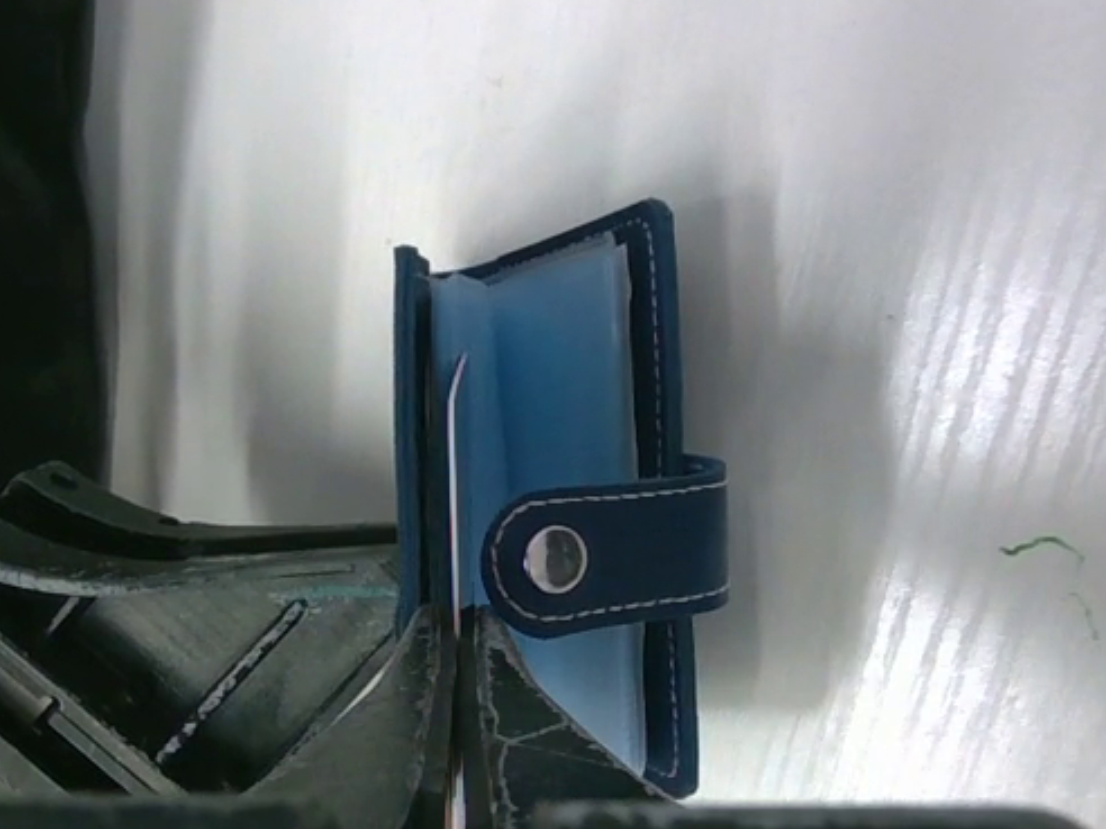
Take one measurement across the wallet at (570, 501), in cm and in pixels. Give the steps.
Physical span ≈ 5.3 cm
Endpoints: (399, 507), (725, 496)
Apparent span = √((725 - 399)² + (507 - 496)²) = 326 px
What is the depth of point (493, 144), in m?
0.209
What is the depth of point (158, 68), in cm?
30.8
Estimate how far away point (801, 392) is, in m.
0.166
